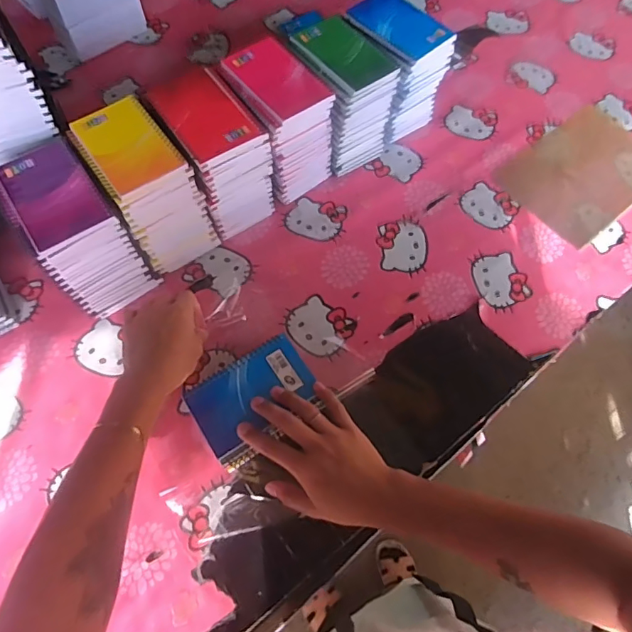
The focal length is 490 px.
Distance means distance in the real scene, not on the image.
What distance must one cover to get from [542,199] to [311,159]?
0.356 metres

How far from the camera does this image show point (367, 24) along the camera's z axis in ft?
2.103

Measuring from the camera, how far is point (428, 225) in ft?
2.293

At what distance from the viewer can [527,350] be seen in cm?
62.1

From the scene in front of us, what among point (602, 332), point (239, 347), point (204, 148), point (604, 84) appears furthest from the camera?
point (602, 332)

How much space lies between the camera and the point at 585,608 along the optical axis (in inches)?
15.39

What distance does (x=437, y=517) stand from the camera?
0.444 metres

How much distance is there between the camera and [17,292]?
657 millimetres

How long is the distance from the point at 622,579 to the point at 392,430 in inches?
10.22

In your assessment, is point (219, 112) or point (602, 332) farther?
point (602, 332)

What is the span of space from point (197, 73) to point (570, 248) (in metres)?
0.561

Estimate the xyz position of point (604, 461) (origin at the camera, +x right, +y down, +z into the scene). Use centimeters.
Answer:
(87.9, 44.3, 147.1)

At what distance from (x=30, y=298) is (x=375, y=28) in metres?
0.584

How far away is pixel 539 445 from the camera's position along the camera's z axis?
1422 mm

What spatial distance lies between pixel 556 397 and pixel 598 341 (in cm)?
26.2

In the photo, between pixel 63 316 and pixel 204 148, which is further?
pixel 63 316

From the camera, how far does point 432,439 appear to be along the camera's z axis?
57.6 cm

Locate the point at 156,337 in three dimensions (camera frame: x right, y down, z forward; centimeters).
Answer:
(-16.1, 2.1, 49.8)

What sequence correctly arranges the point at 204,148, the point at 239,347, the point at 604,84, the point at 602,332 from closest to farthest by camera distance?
the point at 204,148, the point at 239,347, the point at 604,84, the point at 602,332

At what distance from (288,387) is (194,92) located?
1.220 feet

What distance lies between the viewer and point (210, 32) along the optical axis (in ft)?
2.881

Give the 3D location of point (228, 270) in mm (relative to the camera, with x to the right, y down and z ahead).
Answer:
(-119, -62, 665)

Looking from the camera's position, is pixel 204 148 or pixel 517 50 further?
pixel 517 50
